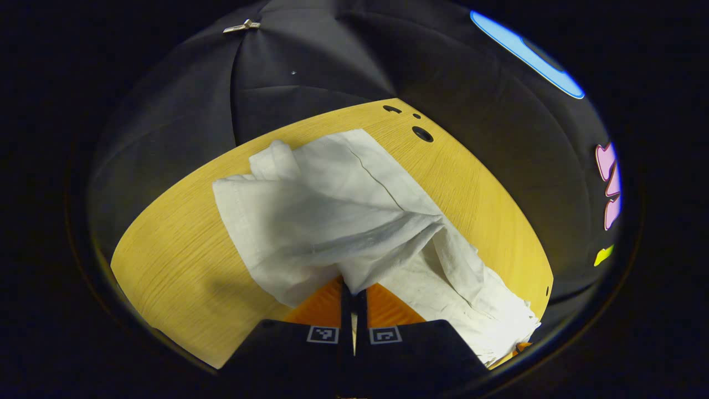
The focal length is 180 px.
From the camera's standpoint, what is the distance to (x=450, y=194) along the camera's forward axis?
254 millimetres

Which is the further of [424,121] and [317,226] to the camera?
[424,121]

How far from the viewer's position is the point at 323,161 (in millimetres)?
190

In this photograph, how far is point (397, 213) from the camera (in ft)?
0.600

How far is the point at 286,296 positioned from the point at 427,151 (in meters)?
0.332

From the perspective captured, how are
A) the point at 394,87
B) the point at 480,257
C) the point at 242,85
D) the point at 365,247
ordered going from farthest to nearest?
the point at 394,87
the point at 242,85
the point at 480,257
the point at 365,247

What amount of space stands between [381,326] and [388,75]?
60.1 centimetres

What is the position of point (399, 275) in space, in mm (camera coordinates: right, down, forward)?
(41, 75, 144)

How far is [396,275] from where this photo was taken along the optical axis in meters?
0.143

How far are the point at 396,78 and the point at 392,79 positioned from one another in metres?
0.013

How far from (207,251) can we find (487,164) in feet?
2.106

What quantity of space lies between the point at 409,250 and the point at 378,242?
31mm

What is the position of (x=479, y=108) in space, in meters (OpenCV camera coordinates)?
(0.323, -0.273, 0.305)

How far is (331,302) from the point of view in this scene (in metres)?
0.087

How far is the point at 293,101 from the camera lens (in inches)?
16.98

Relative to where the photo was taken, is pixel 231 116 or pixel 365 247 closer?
pixel 365 247

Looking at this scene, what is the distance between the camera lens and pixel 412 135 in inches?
12.65

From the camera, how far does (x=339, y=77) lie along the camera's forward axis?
38.9 centimetres

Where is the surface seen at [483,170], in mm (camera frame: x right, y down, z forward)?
(351, -100, 381)

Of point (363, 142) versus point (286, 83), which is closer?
point (363, 142)

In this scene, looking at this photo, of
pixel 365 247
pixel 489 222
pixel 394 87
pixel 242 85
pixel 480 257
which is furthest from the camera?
pixel 394 87

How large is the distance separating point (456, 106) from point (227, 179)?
1.734 ft

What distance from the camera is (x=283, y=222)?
0.453 ft
